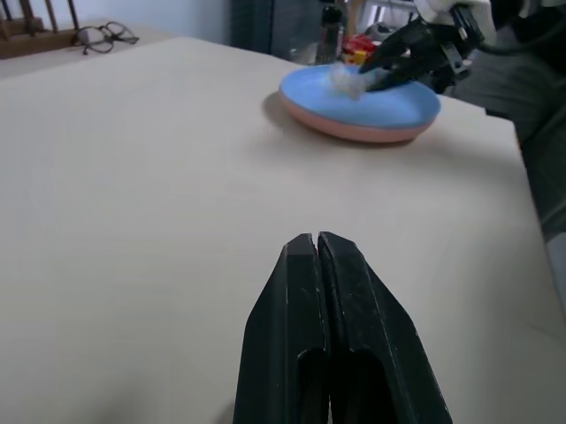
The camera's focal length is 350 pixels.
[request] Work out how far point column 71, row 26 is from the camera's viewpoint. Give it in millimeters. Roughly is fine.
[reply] 646
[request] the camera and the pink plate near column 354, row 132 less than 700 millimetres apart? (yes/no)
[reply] Yes
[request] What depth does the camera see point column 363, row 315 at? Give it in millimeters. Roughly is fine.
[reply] 63
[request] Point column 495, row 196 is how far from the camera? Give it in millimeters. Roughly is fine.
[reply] 322
